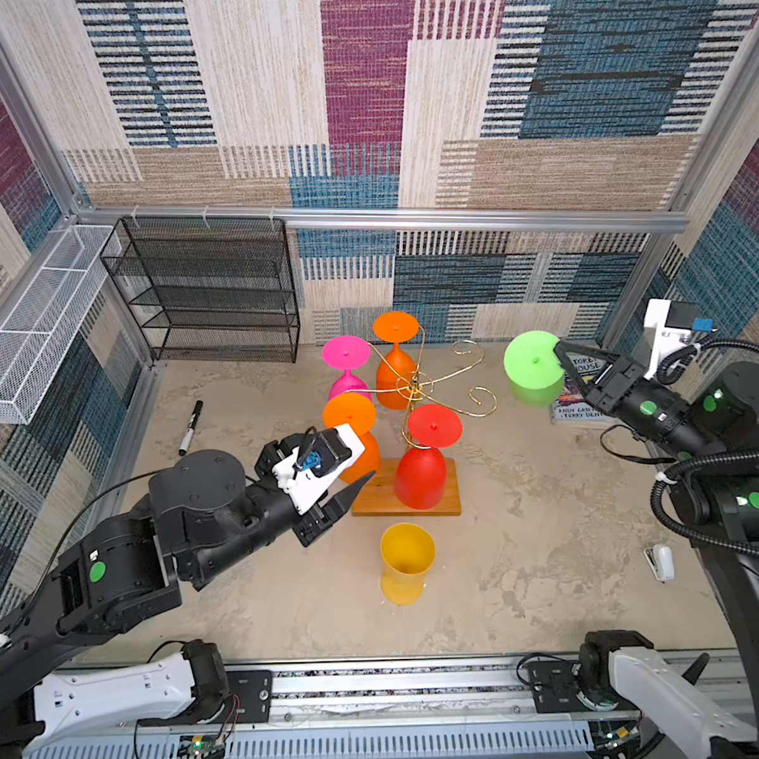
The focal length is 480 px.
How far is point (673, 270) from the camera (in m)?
1.012
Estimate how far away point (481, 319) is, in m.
1.224
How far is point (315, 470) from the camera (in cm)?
40.5
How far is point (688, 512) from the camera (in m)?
0.463
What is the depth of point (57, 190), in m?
0.897
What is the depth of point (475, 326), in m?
1.245
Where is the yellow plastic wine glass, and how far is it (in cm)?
(408, 551), 79.3 cm
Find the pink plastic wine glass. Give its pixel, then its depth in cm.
(347, 353), 75.4 cm
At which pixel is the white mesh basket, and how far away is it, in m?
(26, 352), 0.752 m
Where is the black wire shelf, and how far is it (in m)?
(196, 289), 1.129 m
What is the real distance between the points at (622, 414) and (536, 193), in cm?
60.5
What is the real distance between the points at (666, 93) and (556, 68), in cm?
20.9
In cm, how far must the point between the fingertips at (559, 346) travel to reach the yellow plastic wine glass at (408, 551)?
41.1
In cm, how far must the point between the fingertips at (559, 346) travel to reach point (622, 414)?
11.2
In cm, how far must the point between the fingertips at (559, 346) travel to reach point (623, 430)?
12.4
